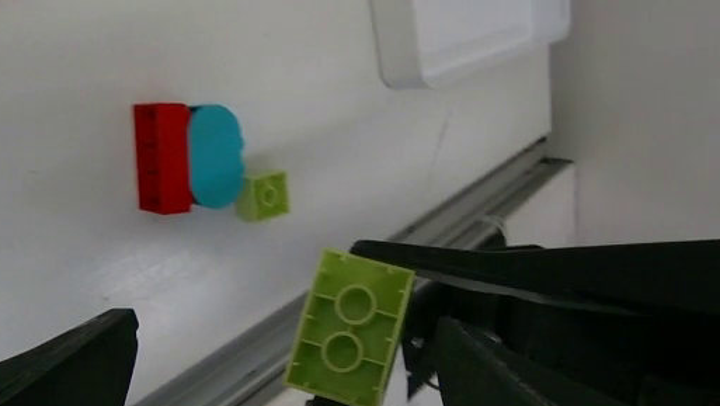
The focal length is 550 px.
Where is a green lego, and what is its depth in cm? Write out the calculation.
Pixel: (352, 318)
Opposite edges: (331, 398), (368, 260)
Size in the image = √((368 - 331)² + (398 - 260)²) = 143 px
Physical size ≈ 4.6 cm
Distance = focal length × physical size / size in the image = 550 × 4.6 / 143 = 17.7 cm
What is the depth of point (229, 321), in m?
0.406
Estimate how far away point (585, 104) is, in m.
0.697
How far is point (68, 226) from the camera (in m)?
0.314
